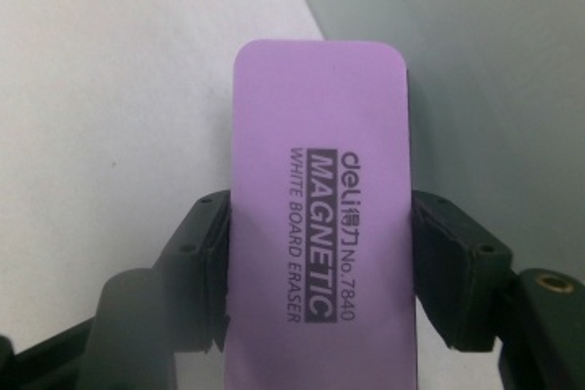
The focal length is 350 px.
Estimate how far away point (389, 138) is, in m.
0.086
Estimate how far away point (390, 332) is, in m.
0.083
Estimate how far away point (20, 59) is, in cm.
14.4
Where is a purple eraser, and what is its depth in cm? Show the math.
Location: (322, 293)
Opposite edges: (233, 215), (410, 215)
Size in pixels = 410 - 233 = 177 px
True size: about 4.3 cm
Depth = focal length * true size / size in pixels = 350 * 4.3 / 177 = 8.5 cm
